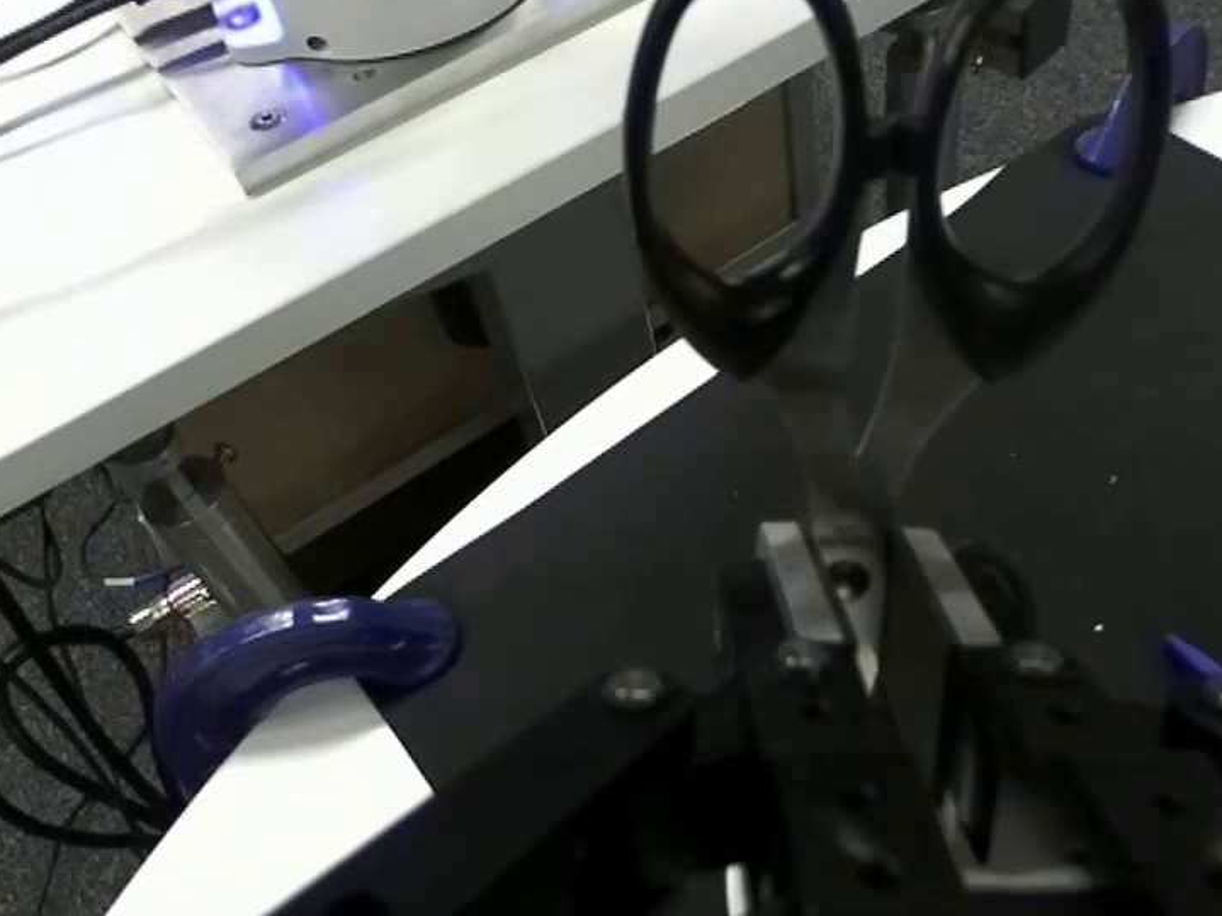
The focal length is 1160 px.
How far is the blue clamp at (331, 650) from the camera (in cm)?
35.1
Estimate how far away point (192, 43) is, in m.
0.57
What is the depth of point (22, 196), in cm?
53.0
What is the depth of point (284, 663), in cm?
35.6
